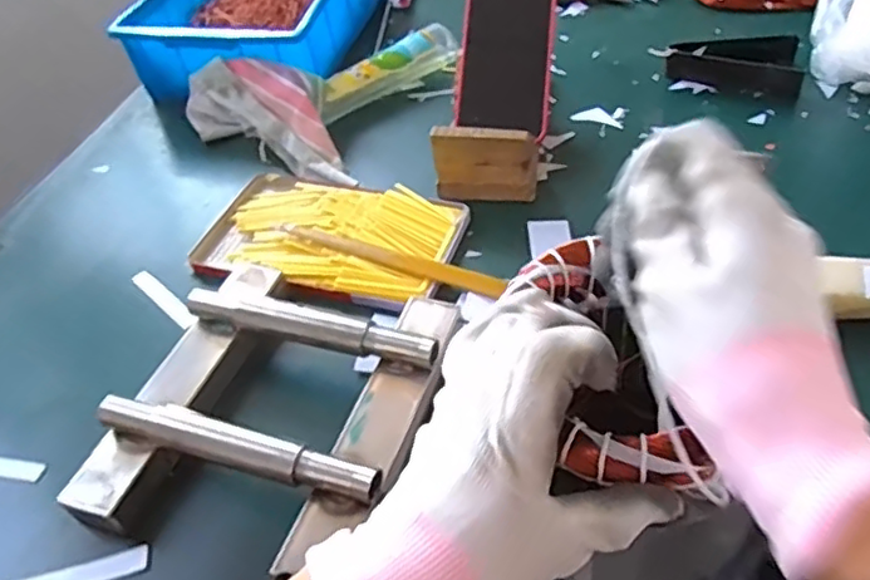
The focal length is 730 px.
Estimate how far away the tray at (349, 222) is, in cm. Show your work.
Endpoints: (219, 215), (451, 258)
Real size ≈ 19.0 cm
Size in pixels = √((451 - 219)² + (258 - 215)²) = 236 px
Depth = focal length × real size / size in pixels = 730 × 19.0 / 236 = 58.8 cm
